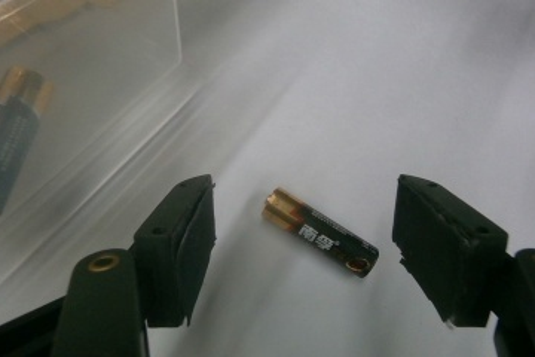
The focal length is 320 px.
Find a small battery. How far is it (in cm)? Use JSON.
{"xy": [287, 211], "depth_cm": 13.3}
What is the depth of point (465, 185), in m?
0.17
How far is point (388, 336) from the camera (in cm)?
13.4
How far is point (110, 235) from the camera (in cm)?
13.1
